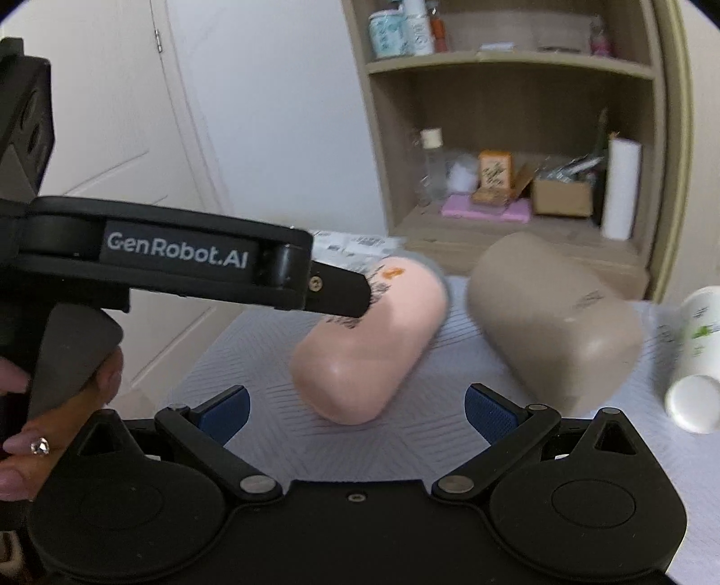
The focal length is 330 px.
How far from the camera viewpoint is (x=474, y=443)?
17.0 cm

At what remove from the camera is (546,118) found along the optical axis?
556mm

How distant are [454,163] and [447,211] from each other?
0.139 meters

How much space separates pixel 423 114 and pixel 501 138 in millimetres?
186

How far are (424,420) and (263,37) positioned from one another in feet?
3.749

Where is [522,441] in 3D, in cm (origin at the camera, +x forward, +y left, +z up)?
(7.0, -4.0, -3.1)

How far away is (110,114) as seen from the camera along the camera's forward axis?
74.5 cm

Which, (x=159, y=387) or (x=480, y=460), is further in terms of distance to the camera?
(x=159, y=387)

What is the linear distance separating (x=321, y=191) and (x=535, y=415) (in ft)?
3.554

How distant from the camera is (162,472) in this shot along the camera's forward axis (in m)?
0.054

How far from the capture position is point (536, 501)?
0.047 m

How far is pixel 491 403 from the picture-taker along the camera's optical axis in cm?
10.9

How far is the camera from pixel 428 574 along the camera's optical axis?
36 mm

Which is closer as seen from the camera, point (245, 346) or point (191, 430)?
point (191, 430)

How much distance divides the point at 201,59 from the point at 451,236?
1117 millimetres

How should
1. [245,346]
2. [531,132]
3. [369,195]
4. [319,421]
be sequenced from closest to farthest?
[319,421] < [245,346] < [531,132] < [369,195]

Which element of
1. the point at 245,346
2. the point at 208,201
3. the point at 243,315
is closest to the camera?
the point at 245,346

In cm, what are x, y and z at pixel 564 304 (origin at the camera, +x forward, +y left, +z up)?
(14.4, -10.4, 0.3)

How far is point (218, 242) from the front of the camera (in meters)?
0.076

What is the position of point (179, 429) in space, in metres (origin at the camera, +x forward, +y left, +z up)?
(0.073, 0.044, -0.030)

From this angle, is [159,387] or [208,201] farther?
[208,201]

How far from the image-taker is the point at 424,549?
0.042m

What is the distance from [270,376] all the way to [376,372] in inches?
4.12
